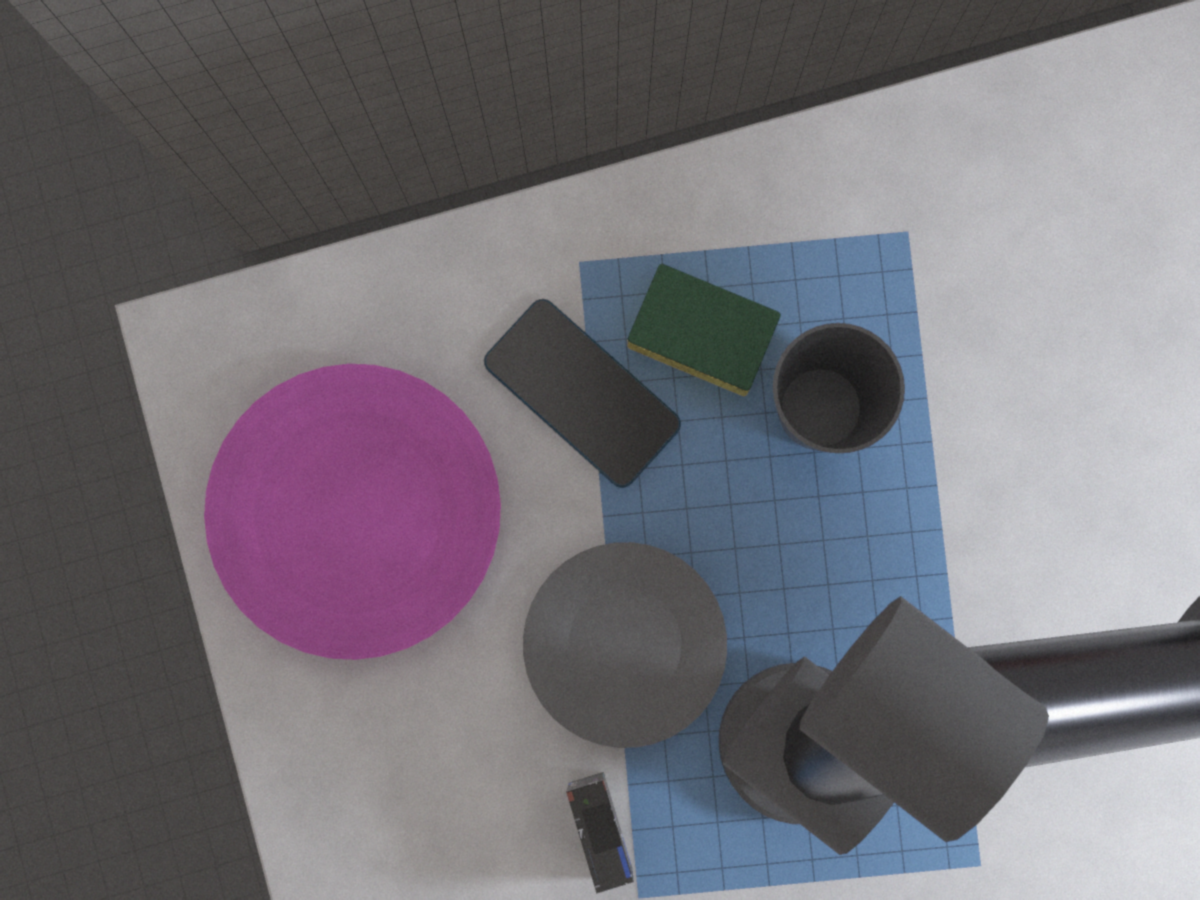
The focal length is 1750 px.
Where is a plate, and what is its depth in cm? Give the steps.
Location: (352, 511)
Endpoints: (316, 655), (388, 368)
Apparent size = sqrt((388 - 316)^2 + (655 - 368)^2) = 296 px
Physical size ≈ 21.5 cm
Distance = focal length * physical size / apparent size = 1750 * 21.5 / 296 = 127.1 cm
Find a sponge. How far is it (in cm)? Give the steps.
Location: (703, 329)
Endpoints: (642, 304), (764, 355)
Apparent size = sqrt((764 - 642)^2 + (355 - 304)^2) = 132 px
Physical size ≈ 9.6 cm
Distance = focal length * physical size / apparent size = 1750 * 9.6 / 132 = 127.3 cm
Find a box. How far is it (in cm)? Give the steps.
Location: (600, 832)
Endpoints: (583, 778), (616, 887)
Apparent size = sqrt((616 - 583)^2 + (887 - 778)^2) = 114 px
Physical size ≈ 7.6 cm
Distance = focal length * physical size / apparent size = 1750 * 7.6 / 114 = 116.7 cm
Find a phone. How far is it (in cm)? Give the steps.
Location: (582, 393)
Endpoints: (510, 328), (654, 457)
Apparent size = sqrt((654 - 510)^2 + (457 - 328)^2) = 193 px
Physical size ≈ 14.5 cm
Distance = focal length * physical size / apparent size = 1750 * 14.5 / 193 = 131.5 cm
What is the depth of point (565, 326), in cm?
130.1
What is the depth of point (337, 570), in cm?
128.7
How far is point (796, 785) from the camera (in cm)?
107.9
